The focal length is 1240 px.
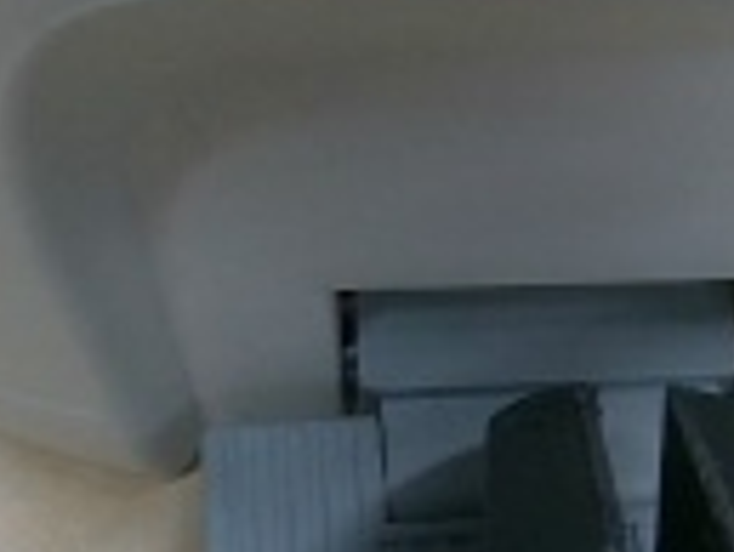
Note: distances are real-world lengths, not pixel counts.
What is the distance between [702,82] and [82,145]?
0.128 feet

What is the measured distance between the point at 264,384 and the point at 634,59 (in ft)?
0.13

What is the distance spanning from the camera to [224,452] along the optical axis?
0.350 ft

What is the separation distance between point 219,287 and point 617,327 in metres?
0.03

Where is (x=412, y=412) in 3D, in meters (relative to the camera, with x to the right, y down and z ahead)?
(0.004, 0.012, 0.105)

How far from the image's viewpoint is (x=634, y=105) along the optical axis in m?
0.08

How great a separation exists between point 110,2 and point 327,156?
1.03 inches

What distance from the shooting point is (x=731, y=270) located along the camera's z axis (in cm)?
10.2

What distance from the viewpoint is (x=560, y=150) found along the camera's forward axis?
87 mm

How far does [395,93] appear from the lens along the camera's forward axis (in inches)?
3.21

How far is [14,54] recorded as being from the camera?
6.7 cm

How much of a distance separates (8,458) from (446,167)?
0.07 metres

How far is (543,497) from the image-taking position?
8.3 cm

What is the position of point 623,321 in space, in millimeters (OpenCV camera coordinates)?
(22, 4, 105)

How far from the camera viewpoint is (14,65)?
68mm

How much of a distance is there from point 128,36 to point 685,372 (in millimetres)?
59

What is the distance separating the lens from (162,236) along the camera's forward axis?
0.10m

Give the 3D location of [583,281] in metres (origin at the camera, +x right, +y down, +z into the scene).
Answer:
(0.018, 0.001, 0.102)
